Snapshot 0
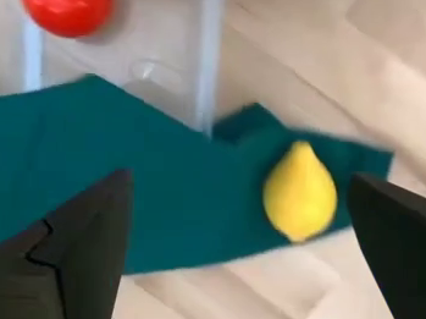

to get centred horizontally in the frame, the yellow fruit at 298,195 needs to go left.
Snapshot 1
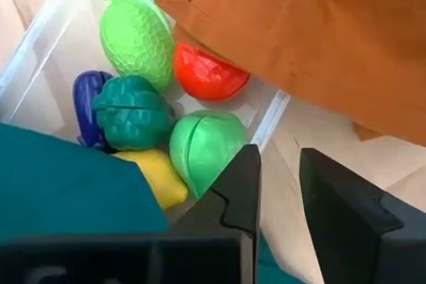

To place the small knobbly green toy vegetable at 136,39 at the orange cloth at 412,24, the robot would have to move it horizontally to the right in the image.
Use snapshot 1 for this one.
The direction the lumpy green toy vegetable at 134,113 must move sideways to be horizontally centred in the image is right.
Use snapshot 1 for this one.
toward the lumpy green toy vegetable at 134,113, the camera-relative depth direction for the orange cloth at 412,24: farther
